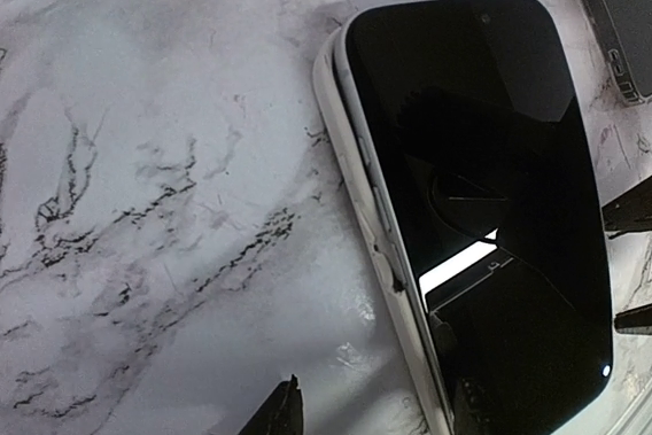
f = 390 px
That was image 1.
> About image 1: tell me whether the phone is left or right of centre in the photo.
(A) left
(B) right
B
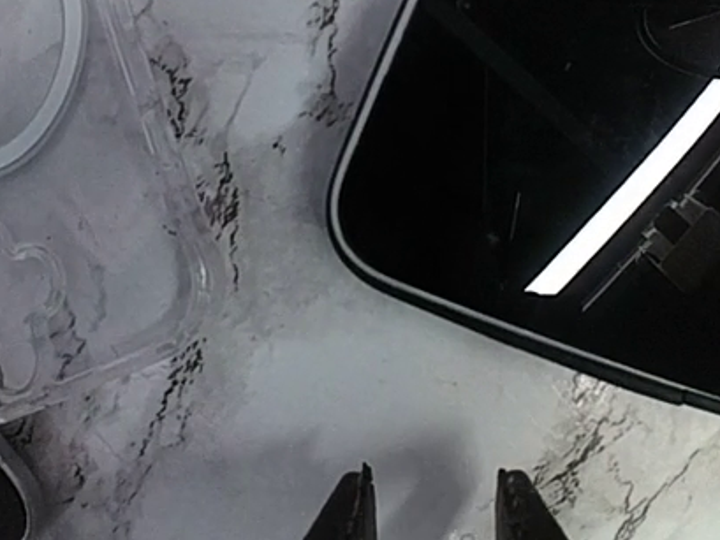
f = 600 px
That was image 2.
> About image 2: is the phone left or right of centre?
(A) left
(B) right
B
